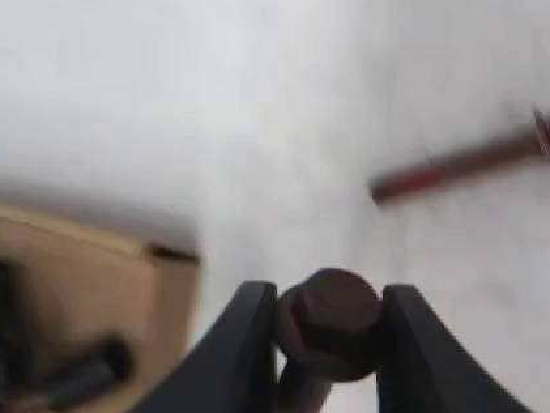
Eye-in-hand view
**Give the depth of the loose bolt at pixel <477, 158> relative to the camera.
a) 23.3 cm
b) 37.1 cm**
a

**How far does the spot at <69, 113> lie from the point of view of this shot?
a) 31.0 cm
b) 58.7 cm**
a

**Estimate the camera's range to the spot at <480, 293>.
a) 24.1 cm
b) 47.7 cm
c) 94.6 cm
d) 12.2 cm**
a

